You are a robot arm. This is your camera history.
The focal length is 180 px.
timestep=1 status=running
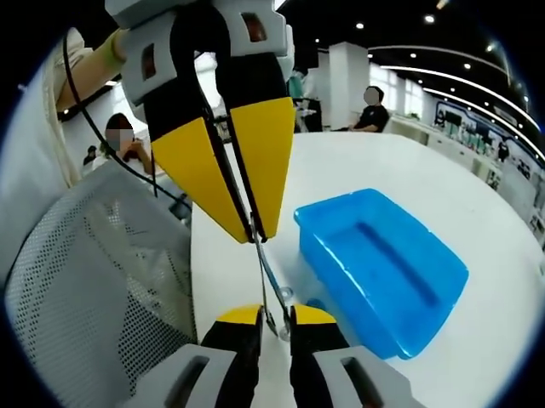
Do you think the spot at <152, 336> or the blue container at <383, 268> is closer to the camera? spot at <152, 336>
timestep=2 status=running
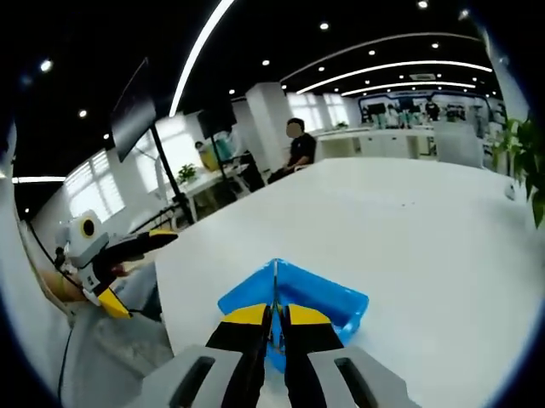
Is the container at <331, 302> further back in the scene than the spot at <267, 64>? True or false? False.
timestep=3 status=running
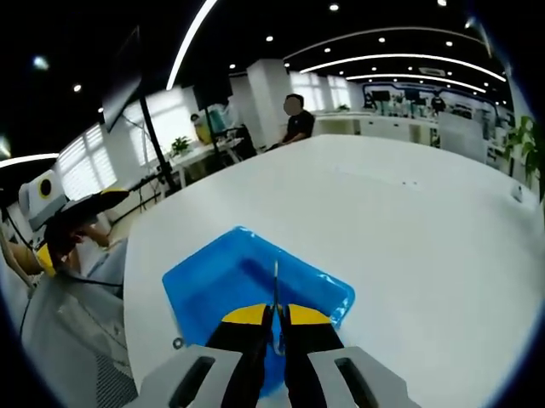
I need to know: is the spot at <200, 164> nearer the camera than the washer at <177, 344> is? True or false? False.
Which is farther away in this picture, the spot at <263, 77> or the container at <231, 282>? spot at <263, 77>
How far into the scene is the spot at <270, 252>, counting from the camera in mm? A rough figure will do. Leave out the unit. 183
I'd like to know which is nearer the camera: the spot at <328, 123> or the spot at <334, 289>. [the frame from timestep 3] spot at <334, 289>
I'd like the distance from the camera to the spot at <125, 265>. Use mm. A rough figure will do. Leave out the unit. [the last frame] 296
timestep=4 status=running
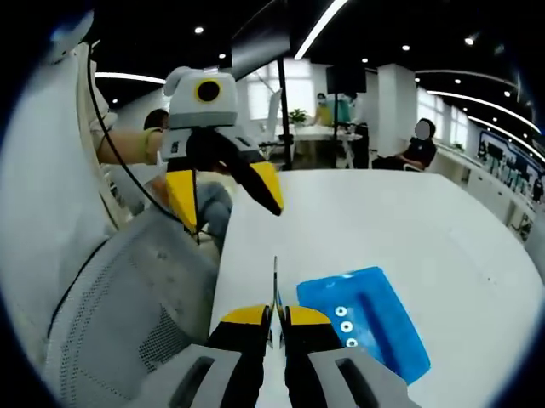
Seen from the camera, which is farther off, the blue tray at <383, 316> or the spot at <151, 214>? spot at <151, 214>
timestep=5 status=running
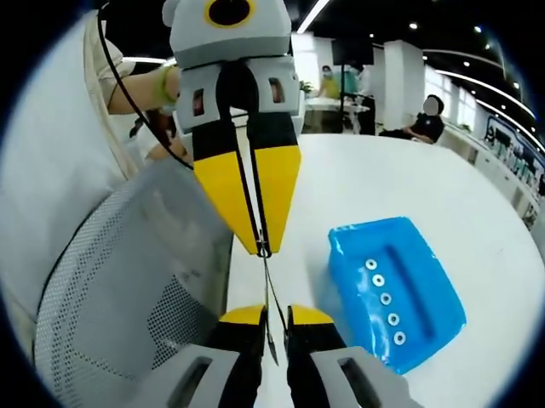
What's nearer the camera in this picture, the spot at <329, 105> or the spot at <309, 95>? spot at <329, 105>
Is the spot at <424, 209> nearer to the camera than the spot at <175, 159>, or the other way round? spot at <175, 159>
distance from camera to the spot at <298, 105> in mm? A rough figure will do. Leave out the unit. 81
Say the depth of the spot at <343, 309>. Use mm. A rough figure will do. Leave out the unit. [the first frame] 136
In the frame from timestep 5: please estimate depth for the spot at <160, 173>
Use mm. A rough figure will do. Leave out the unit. 197
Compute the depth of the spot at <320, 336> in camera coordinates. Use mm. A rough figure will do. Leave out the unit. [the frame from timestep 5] 65
